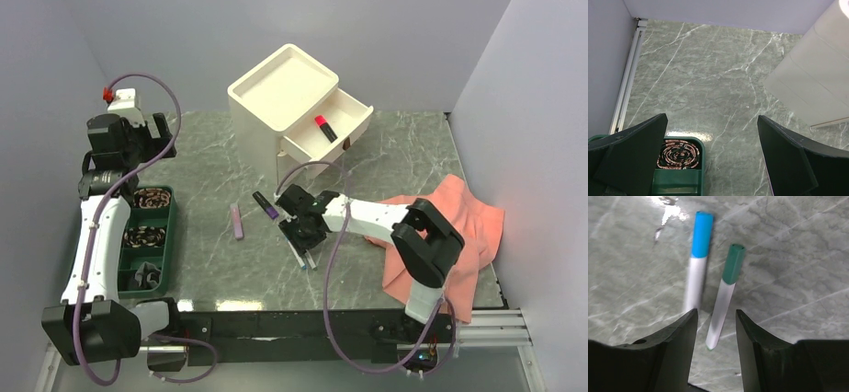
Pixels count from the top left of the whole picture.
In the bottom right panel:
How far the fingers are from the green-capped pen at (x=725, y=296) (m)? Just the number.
0.020

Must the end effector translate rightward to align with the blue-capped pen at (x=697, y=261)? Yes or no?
No.

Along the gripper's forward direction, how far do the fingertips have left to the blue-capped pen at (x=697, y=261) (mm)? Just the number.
16

